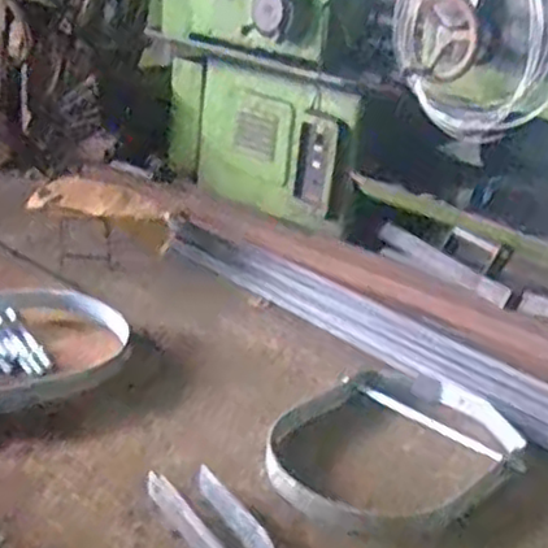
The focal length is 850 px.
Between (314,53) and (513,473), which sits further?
(314,53)

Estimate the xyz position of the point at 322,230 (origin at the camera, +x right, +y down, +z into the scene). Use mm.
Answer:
(151, -135, 2619)

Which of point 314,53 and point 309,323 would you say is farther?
point 314,53

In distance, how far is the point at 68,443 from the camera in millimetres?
1569

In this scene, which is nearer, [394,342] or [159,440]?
[159,440]

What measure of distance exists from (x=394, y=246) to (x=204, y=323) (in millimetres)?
602

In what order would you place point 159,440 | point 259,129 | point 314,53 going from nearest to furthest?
point 159,440
point 314,53
point 259,129

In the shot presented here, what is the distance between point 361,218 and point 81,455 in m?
1.261

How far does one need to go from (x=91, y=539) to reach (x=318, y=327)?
3.109 ft

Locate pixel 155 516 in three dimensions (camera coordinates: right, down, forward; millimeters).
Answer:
(-197, 401, 1413)

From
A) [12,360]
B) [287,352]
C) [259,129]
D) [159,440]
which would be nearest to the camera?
[159,440]

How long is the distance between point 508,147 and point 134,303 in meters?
1.165

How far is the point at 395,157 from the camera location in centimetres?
250.1

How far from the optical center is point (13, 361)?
5.887 feet

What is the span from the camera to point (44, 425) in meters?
1.607

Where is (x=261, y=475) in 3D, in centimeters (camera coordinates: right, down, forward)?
(-2.2, 36.4, 153.9)

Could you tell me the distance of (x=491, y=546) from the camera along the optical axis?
1444 millimetres

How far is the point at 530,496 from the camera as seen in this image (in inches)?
61.25

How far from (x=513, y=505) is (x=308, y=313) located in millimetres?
811

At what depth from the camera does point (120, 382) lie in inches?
69.70

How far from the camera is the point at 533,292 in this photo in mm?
2110

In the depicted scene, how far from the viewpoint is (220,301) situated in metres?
2.330

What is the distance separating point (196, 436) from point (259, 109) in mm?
1350
